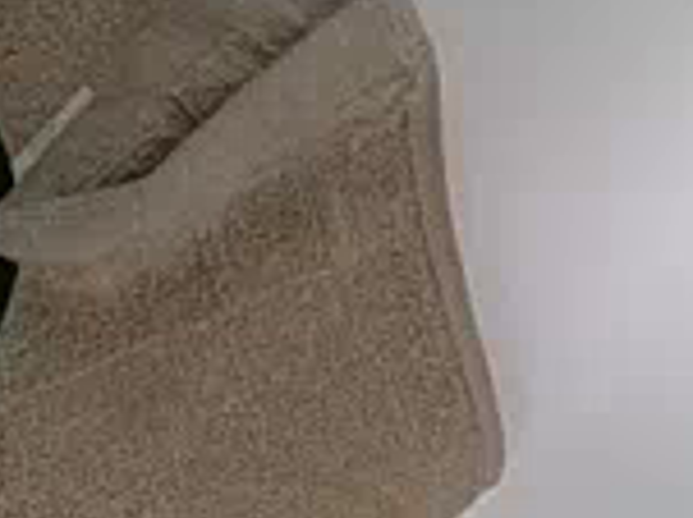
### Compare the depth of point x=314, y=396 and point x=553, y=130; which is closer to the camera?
I'd say point x=314, y=396.

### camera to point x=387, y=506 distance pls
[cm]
Approximately 29.4 centimetres.

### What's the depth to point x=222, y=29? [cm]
Maybe 25.9 centimetres.

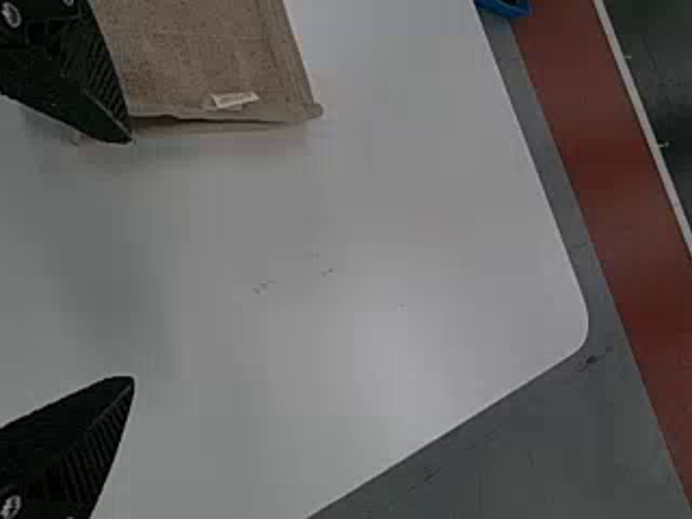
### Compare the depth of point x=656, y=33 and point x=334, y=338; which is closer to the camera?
I'd say point x=334, y=338.

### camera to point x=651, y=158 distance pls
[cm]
Approximately 254.7 centimetres.

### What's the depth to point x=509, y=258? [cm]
Maybe 42.4 centimetres.

